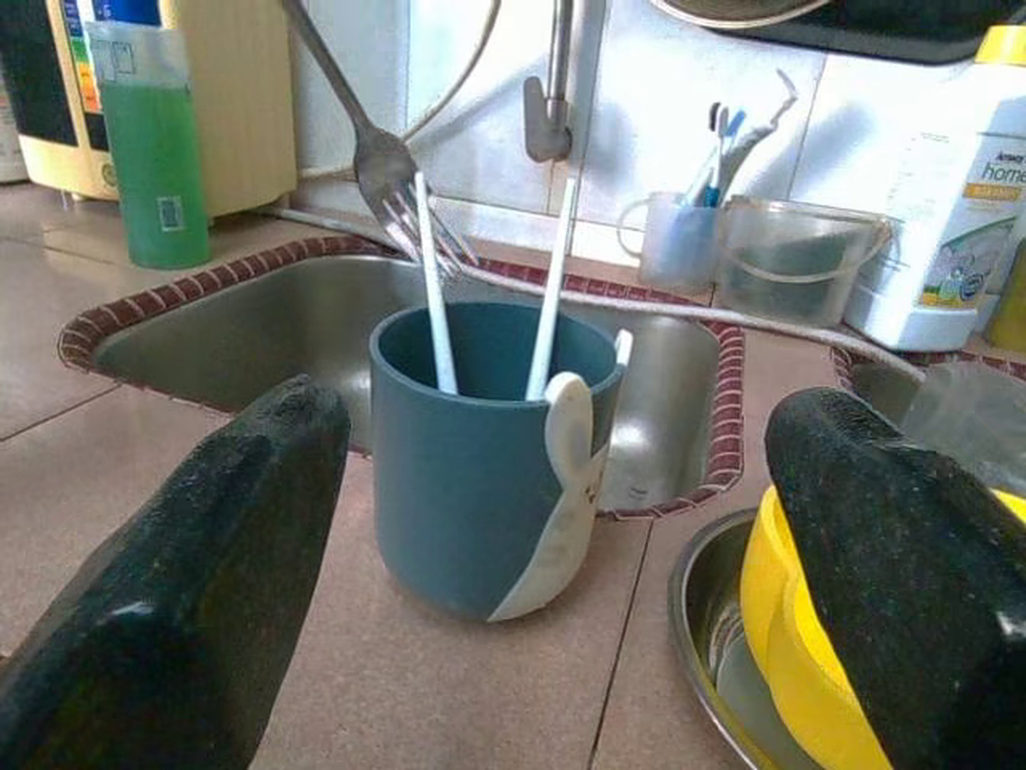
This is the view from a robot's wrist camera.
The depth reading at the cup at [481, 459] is 18.6 cm.
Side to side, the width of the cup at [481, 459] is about 7.4 cm.
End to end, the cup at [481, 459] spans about 11.4 cm.
